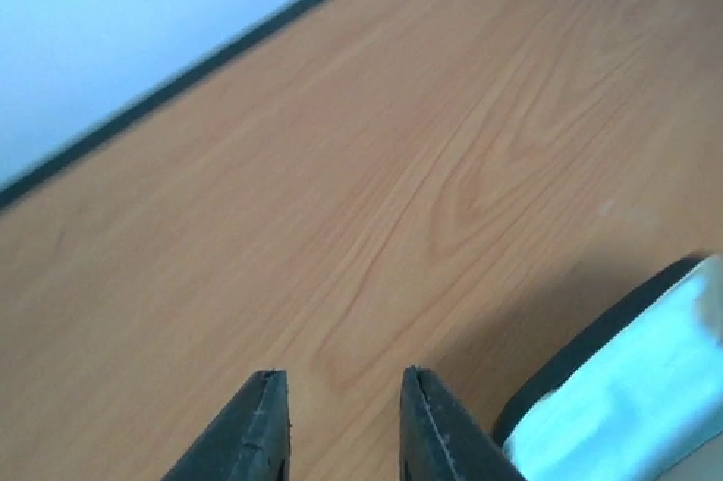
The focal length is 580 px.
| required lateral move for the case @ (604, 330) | right |
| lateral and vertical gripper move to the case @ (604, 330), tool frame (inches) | 4.5 right, 3.4 down |
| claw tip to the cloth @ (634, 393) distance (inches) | 9.0 |
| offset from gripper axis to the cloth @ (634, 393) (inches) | 5.4 right, 4.9 down |
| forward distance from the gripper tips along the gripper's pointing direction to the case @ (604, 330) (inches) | 5.2 |
